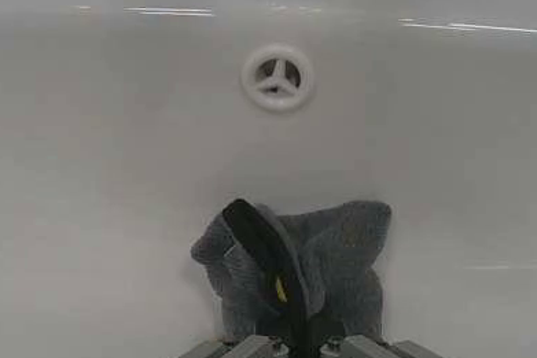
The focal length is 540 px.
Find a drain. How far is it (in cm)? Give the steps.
Position in the image: (275, 73)
Edges: (242, 77), (313, 77)
Apparent size = 313 - 242 = 71 px
True size: about 2.9 cm
Distance from the camera = focal length * true size / apparent size = 540 * 2.9 / 71 = 22.1 cm
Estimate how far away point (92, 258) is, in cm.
25.7
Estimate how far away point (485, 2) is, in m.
0.21
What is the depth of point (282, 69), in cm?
21.3
